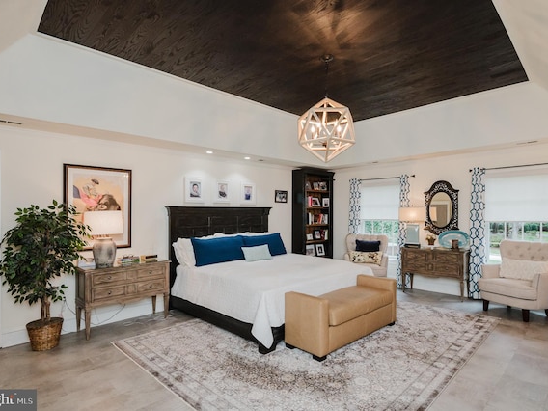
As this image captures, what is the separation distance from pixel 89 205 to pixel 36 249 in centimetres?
89

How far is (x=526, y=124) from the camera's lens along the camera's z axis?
14.3 ft

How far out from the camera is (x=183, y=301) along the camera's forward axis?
4516 mm

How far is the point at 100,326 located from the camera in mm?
4131

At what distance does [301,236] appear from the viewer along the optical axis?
665 centimetres

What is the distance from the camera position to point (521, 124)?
4.40 m

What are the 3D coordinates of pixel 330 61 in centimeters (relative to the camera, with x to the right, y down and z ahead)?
(61, -156, 353)

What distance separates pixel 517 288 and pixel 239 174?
4.44m

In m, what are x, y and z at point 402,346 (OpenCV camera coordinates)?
(1.35, 1.48, 3.39)

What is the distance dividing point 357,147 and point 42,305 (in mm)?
5330

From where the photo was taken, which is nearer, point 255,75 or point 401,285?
point 255,75

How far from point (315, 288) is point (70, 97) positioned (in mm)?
3386

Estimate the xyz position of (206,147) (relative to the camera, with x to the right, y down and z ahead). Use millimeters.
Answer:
(-967, -844, 4734)

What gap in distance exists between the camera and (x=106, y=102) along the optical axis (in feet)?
12.3

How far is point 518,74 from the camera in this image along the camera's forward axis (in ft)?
12.8

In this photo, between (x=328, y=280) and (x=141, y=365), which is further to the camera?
(x=328, y=280)

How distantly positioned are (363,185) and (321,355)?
4.46 meters

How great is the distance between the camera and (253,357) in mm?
3187

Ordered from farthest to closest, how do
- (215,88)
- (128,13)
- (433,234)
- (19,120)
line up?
(433,234) > (215,88) > (19,120) > (128,13)

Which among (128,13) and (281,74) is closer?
(128,13)

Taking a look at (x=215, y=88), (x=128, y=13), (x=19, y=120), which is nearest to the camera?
(x=128, y=13)

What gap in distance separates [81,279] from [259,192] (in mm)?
3283

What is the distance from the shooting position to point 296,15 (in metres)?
2.72
